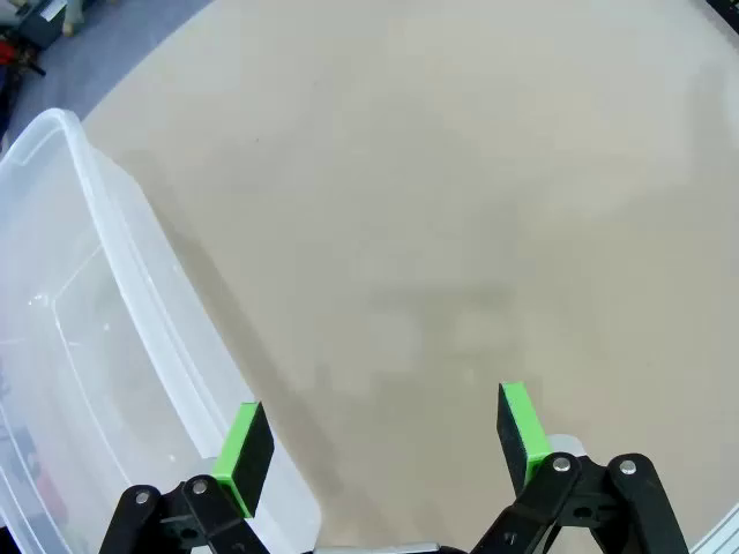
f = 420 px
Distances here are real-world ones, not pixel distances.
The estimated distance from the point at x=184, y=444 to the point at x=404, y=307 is 0.184m.
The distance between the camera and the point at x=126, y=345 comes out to 0.281m.
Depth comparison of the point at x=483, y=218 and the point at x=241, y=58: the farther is the point at x=241, y=58.
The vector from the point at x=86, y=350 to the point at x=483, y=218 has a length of 0.322m.
